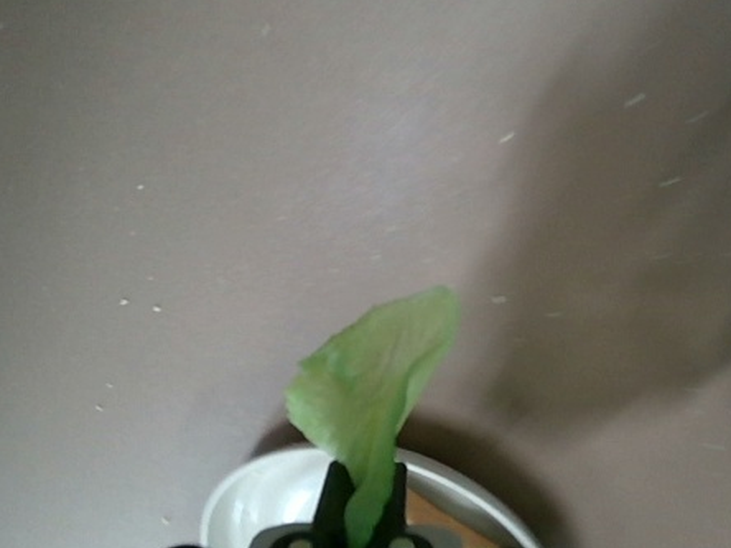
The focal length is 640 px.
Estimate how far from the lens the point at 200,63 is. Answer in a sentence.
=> In this image, the depth of the point at 200,63 is roughly 10.3 inches.
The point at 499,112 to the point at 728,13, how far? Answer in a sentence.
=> The distance separating the point at 499,112 and the point at 728,13 is roughly 3.2 inches.
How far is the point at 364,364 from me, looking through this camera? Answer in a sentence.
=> In this image, the depth of the point at 364,364 is roughly 5.9 inches.
